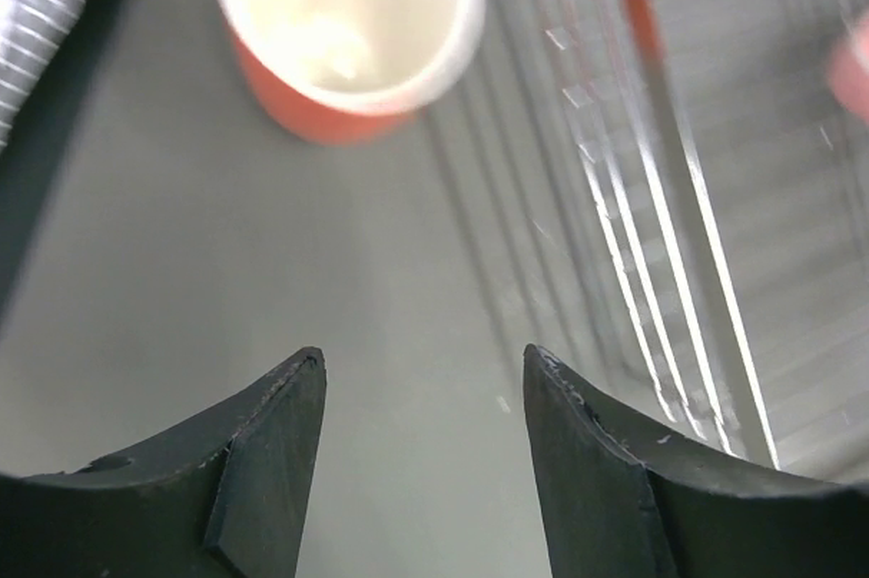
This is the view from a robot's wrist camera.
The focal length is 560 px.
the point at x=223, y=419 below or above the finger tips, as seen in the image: below
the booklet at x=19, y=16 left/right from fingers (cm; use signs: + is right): -16
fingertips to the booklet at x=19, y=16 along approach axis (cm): 14
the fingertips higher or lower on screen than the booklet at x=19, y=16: lower
